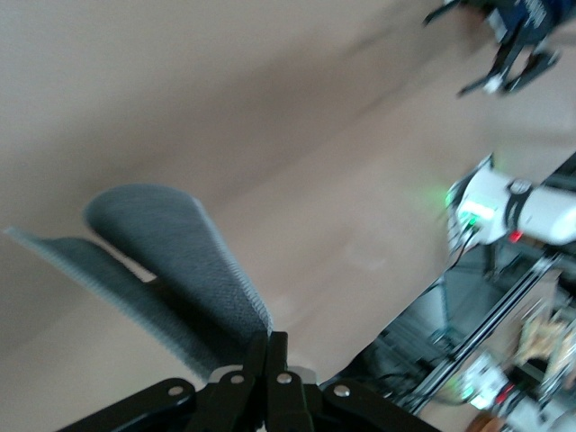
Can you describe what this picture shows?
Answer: A black robot gripper holds a folded grey cloth above a pale surface, with white robotic equipment, metal framing and another black gripper on the right.
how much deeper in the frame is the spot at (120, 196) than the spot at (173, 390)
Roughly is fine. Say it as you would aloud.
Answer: Fifteen centimetres
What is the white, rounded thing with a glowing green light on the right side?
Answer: It looks like part of a robot arm.
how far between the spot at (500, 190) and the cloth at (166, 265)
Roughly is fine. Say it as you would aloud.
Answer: Ninety-one centimetres
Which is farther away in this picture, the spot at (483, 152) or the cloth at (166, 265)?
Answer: The spot at (483, 152)
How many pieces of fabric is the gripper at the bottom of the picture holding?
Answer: Just one.
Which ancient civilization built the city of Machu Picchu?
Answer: The Inca built Machu Picchu.
